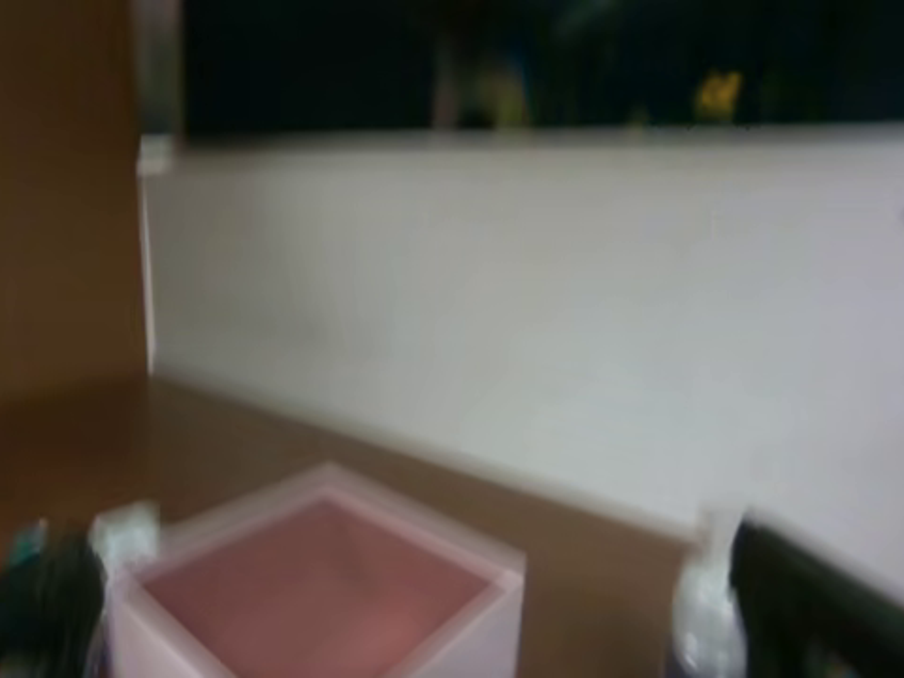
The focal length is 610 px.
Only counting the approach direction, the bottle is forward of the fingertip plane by 15.2 cm.
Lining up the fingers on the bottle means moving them 16.2 cm right and 19.9 cm down.
